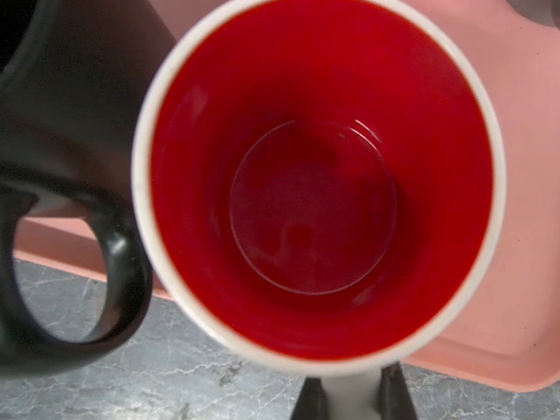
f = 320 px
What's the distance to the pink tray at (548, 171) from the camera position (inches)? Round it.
Approximately 6 in.
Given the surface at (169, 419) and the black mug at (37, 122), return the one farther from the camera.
The surface at (169, 419) sits farther back.
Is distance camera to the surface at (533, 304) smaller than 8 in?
Yes.
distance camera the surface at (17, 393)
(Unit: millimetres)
It's about 163 mm away.
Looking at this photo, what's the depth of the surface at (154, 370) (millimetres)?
I'd say 158 mm.
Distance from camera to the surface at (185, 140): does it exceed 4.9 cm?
Yes.
